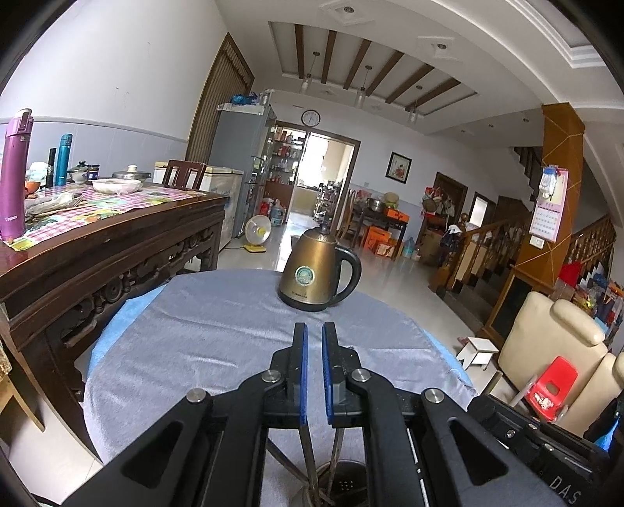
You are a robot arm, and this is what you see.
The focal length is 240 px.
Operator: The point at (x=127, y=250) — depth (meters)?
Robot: Somewhere near 0.403 meters.
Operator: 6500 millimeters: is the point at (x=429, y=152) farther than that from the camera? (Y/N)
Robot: N
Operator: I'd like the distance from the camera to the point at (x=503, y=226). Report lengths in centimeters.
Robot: 274.5 centimeters.
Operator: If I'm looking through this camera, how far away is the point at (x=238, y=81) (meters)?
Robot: That's 2.597 meters.
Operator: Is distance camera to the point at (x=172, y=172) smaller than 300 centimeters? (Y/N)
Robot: Y
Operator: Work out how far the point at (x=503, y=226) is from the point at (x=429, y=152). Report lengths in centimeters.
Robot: Roughly 244.3 centimeters.
